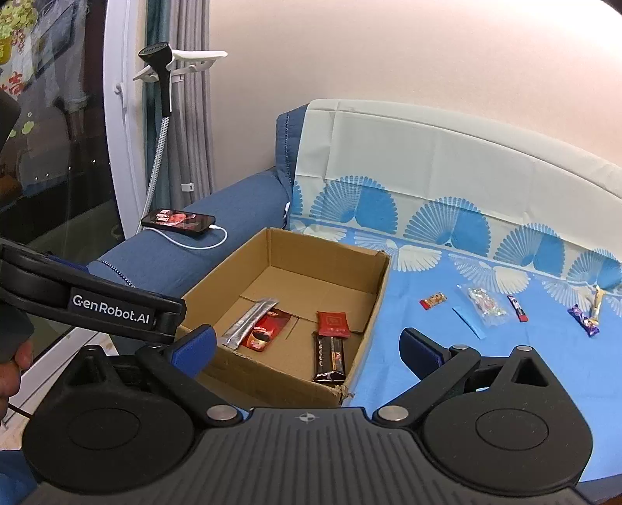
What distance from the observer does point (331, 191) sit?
34.28 inches

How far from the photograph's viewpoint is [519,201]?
0.684m

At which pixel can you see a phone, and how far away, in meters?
[178,222], 0.558 meters

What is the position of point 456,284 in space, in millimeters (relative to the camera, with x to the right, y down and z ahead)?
(381, 64, 689)

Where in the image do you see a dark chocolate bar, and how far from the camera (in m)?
(331, 357), 0.444 m

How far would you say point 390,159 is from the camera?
0.788 m

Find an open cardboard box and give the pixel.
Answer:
(369, 321)

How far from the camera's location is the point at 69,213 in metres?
1.030

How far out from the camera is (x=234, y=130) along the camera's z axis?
111.1 centimetres

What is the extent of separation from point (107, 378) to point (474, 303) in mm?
723

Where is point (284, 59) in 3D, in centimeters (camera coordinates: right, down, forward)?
(-9.2, -74.0, 88.9)

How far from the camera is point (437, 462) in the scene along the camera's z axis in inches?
1.58

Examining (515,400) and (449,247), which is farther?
(449,247)

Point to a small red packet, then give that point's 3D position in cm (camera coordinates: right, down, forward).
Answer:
(332,323), at (4.2, 11.5, 51.4)

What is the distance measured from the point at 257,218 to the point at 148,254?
32.0cm

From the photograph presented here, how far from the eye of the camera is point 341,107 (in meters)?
0.794

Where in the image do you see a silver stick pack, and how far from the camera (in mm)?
(251, 321), 500 mm

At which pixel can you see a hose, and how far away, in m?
(159, 149), 0.813 m

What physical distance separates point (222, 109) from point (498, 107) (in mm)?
1063

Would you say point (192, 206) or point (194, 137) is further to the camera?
point (194, 137)

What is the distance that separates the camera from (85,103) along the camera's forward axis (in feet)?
2.819

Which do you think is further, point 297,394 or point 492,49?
point 492,49

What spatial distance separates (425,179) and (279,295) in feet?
1.739
